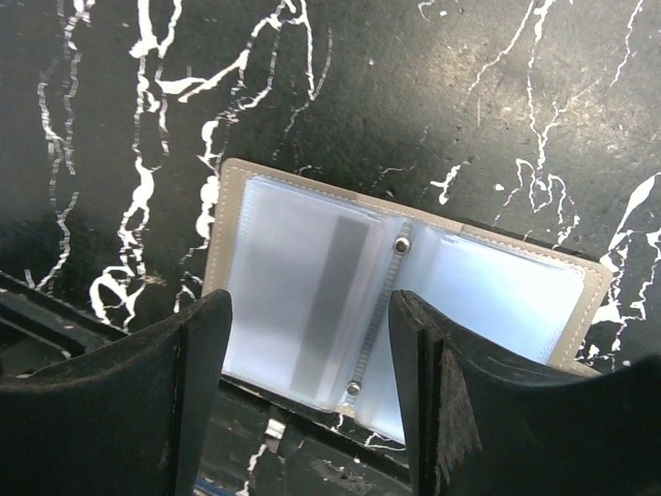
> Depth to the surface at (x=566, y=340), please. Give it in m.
roughly 0.158 m
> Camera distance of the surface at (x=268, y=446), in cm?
roughly 21.8 cm
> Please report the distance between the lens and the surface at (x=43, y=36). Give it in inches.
roughly 7.0 in
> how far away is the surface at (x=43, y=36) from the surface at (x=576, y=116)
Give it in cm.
roughly 22.2 cm
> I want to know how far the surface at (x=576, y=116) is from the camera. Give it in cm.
roughly 14.4 cm
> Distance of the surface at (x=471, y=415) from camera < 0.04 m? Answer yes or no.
no
